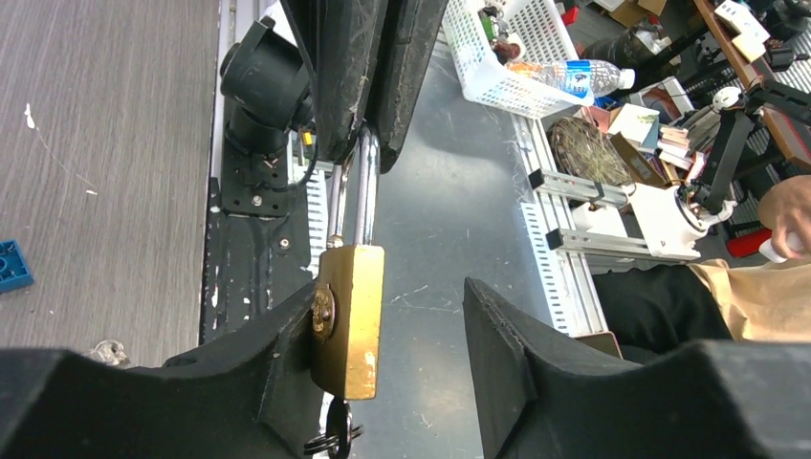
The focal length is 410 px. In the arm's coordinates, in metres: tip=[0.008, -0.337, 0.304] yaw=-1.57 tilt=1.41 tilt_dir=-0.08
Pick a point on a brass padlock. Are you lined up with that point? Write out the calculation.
Brass padlock: at (347, 303)
Going straight down, the gripper lands at: (249, 392)
Gap right in the picture ≈ -0.033 m (measured in the arm's xy plane; from this camera angle, the point appears right of the landing spot)
Gap up in the picture ≈ -0.027 m (measured in the arm's xy plane; from this camera angle, the point appears above the landing spot)
Picture right, in the arm's axes = (cos(yaw), sin(yaw)) = (cos(-1.57), sin(-1.57)) = (0.001, -1.000)
Picture up, in the arm's axes = (-sin(yaw), cos(yaw)) = (1.000, 0.001)
Move = gap right * picture right + gap up * picture up = -0.033 * (0.001, -1.000) + (-0.027) * (1.000, 0.001) = (-0.027, 0.033) m
Target = tip + move = (0.008, -0.337) + (-0.027, 0.033) = (-0.019, -0.304) m
Length of the move = sqrt((-0.027)^2 + 0.033^2) = 0.043 m
Lined up (within 0.02 m)? 0.043 >= 0.02, so no
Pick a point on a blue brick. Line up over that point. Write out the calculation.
Blue brick: at (15, 273)
Going straight down, the gripper lands at: (249, 392)
Gap right in the picture ≈ -0.190 m
Gap up in the picture ≈ 0.070 m
Picture right, in the arm's axes = (cos(yaw), sin(yaw)) = (cos(-1.57), sin(-1.57)) = (0.001, -1.000)
Picture up, in the arm's axes = (-sin(yaw), cos(yaw)) = (1.000, 0.001)
Move = gap right * picture right + gap up * picture up = -0.190 * (0.001, -1.000) + 0.070 * (1.000, 0.001) = (0.070, 0.190) m
Target = tip + move = (0.008, -0.337) + (0.070, 0.190) = (0.078, -0.147) m
Length of the move = sqrt(0.070^2 + 0.190^2) = 0.202 m
Lined up before the move (within 0.02 m)? 0.202 >= 0.02, so no
